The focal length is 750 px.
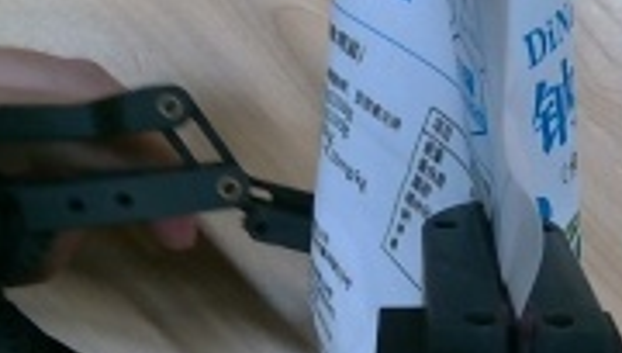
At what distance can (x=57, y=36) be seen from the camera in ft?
0.912

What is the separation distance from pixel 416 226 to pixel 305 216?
0.048 meters

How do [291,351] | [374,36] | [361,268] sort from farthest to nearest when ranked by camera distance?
[291,351], [361,268], [374,36]

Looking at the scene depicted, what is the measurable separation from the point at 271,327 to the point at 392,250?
0.128 metres

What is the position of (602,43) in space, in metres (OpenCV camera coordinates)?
(0.098, -0.045, 0.244)

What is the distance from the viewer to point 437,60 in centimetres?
12.5

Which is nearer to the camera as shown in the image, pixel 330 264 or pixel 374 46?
pixel 374 46

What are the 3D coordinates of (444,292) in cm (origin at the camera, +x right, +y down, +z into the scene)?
(1.6, 1.4, 8.6)

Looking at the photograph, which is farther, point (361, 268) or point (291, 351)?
point (291, 351)

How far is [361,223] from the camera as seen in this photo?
15.0 centimetres

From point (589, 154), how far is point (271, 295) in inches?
4.70

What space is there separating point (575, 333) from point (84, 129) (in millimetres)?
125

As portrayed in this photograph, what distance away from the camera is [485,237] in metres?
0.105

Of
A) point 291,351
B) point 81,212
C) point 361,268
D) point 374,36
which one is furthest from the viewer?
point 291,351

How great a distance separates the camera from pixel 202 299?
269mm

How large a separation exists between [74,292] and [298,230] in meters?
0.128

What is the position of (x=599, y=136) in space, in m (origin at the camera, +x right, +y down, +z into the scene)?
(0.097, -0.014, 0.244)

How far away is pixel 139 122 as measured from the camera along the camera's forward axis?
17.4cm

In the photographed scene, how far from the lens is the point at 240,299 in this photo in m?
0.266

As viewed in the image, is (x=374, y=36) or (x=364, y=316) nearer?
(x=374, y=36)

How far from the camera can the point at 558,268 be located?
90mm

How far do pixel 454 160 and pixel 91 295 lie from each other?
0.185m

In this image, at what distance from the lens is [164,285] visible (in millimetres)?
272
